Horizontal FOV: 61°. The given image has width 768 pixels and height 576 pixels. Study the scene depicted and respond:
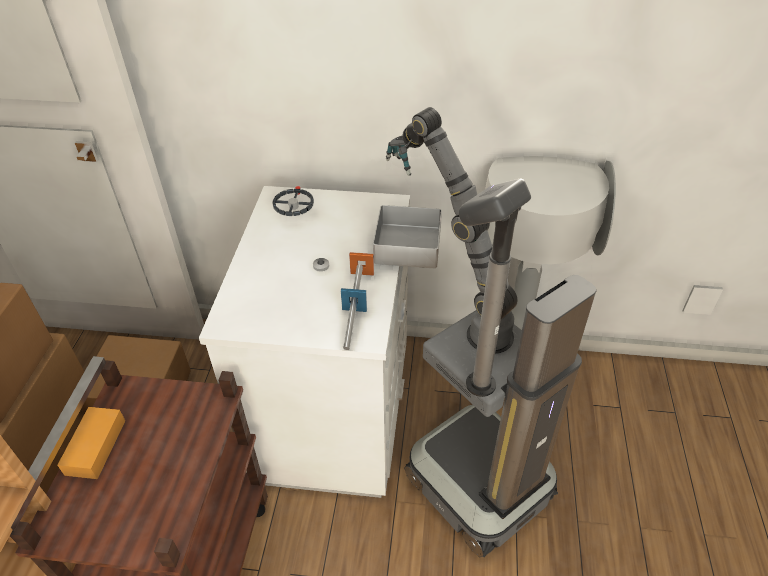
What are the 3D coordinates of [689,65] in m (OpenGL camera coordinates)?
(1.023, 0.745, -2.174)

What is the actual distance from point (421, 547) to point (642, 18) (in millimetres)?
2025

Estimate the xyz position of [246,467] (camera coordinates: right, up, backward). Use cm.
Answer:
(-47.0, -61.4, -222.0)

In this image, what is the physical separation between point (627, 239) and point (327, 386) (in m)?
1.44

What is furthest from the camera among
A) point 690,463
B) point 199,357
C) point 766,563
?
point 199,357

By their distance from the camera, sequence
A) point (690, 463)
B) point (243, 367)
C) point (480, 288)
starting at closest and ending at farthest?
point (480, 288) < point (243, 367) < point (690, 463)

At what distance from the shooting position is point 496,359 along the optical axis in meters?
2.00

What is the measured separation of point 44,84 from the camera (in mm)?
2315

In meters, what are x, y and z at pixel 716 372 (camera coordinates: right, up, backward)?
(1.573, -0.400, -3.073)

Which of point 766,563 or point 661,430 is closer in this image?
point 766,563

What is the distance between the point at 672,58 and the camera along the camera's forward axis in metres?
2.17

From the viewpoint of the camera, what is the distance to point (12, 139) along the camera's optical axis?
2.50 meters

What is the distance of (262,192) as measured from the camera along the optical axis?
2.54m

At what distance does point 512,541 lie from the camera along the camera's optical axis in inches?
98.56

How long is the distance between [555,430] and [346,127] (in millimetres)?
1347

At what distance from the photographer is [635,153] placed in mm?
2427

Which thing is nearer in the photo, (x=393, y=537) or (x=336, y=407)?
(x=336, y=407)

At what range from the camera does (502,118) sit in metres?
2.39

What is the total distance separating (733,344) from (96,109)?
293.6cm

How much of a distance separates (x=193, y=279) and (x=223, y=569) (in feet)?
4.76

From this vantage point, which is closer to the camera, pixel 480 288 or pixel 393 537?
pixel 480 288

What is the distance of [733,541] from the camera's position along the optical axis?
2494mm

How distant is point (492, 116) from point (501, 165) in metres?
0.19
